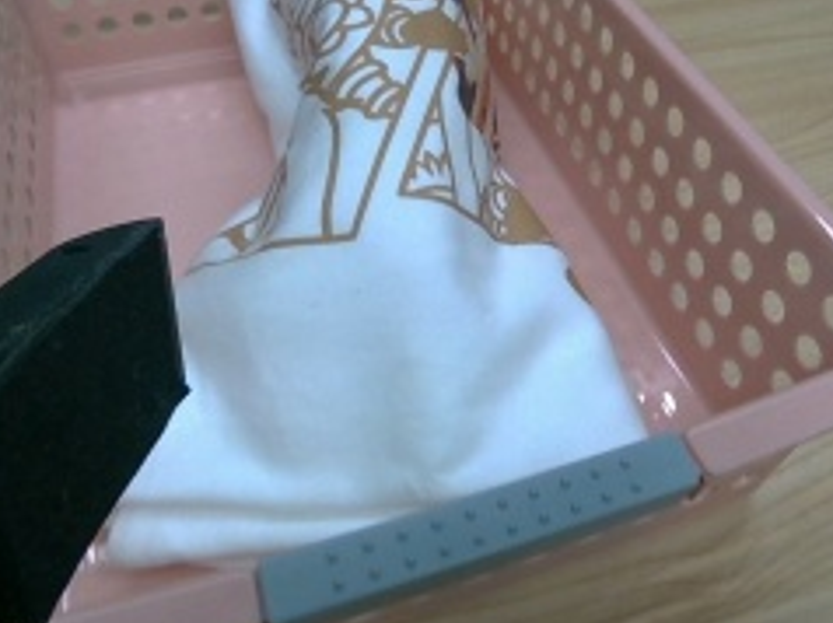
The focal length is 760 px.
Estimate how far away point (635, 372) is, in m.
0.247
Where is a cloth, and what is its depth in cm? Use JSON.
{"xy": [407, 379], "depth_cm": 18.2}
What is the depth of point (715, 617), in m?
0.199
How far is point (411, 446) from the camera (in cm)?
17.7
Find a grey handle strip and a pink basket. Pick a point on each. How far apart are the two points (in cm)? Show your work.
Grey handle strip: pixel (323, 582), depth ~ 12.2 cm
Pink basket: pixel (82, 110), depth ~ 32.5 cm
Gap in the image plane ~ 17.9 cm
Depth gap = 32.5 - 12.2 = 20.3 cm
Total distance = sqrt(gap in the image plane**2 + depth gap**2) = sqrt(17.9**2 + 20.3**2) = 27.1 cm
